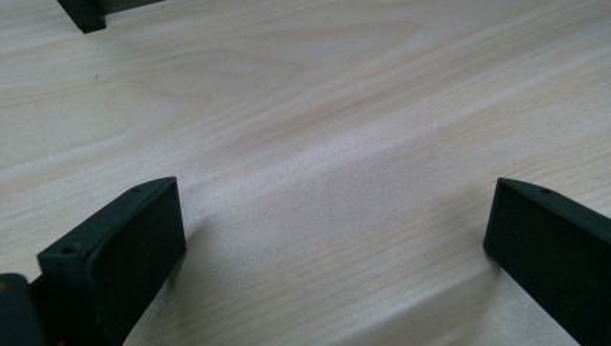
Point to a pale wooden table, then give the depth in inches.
(310, 108), 6.0 inches

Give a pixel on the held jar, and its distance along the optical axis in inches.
I can't spot any held jar.

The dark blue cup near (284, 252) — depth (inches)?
I can't tell, because I don't see any dark blue cup.

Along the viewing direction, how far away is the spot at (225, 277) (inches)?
~4.6 inches

